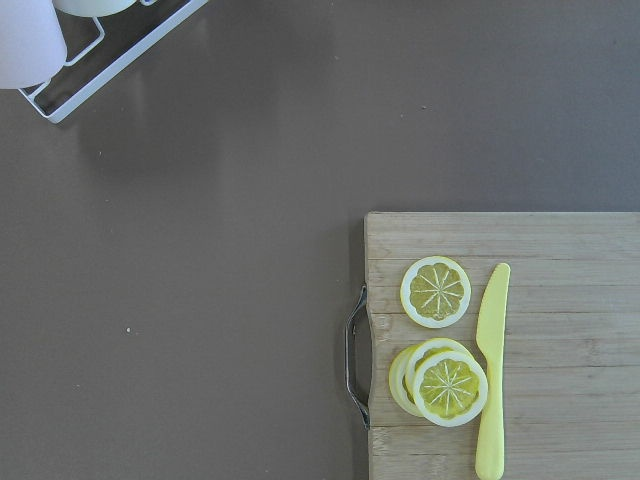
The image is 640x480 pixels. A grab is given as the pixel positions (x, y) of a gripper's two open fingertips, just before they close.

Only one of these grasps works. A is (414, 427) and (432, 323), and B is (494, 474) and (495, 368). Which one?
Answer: A

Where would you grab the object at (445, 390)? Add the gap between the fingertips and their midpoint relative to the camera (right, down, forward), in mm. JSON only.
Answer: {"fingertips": [[411, 430], [461, 330]], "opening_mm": 88, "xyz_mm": [93, 109, 371]}

